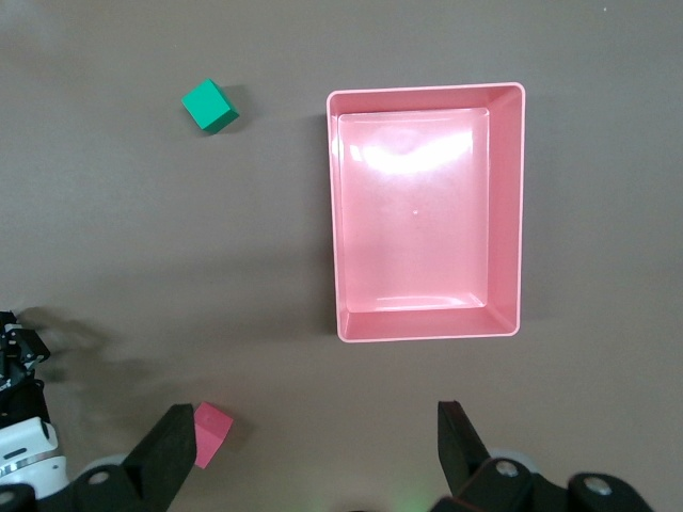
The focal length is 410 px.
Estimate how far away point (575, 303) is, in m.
0.636
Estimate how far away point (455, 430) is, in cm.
12.4
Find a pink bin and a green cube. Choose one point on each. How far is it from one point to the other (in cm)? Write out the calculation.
Pink bin: pixel (428, 159), depth ~ 60.2 cm
Green cube: pixel (209, 107), depth ~ 54.9 cm
Offset in the image plane ~ 30.8 cm
Depth offset = 60.2 - 54.9 = 5.3 cm
Straight-line distance = sqrt(offset in the image plane**2 + depth offset**2) = sqrt(30.8**2 + 5.3**2) = 31.3 cm
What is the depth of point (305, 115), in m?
0.594
